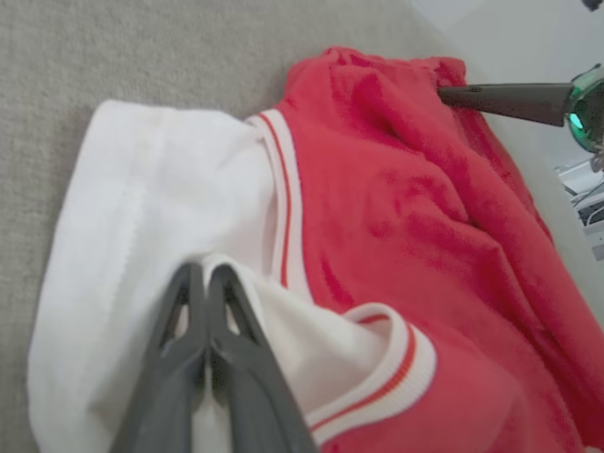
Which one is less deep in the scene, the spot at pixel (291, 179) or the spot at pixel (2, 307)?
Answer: It looks like the spot at pixel (2, 307) is nearer.
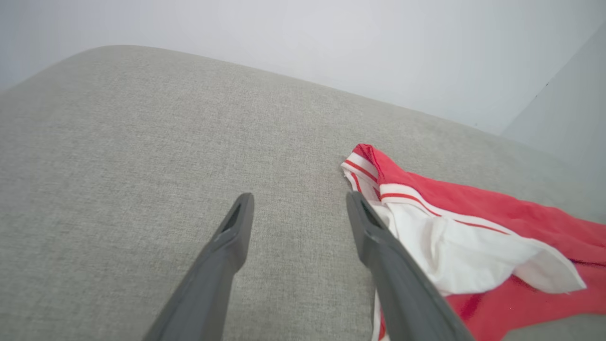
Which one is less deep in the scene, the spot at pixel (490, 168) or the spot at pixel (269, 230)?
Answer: It looks like the spot at pixel (269, 230) is nearer.
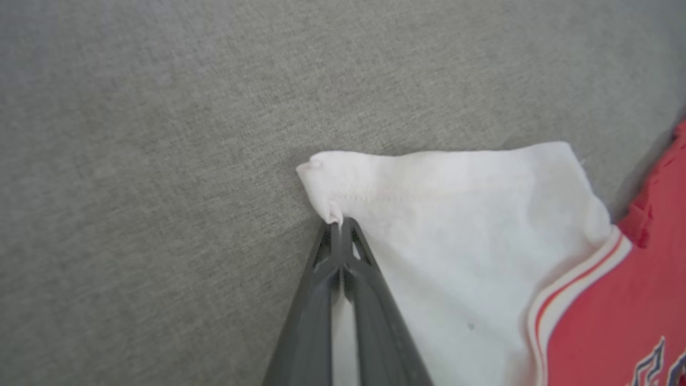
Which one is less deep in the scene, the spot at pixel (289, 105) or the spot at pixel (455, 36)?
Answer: It looks like the spot at pixel (289, 105) is nearer.
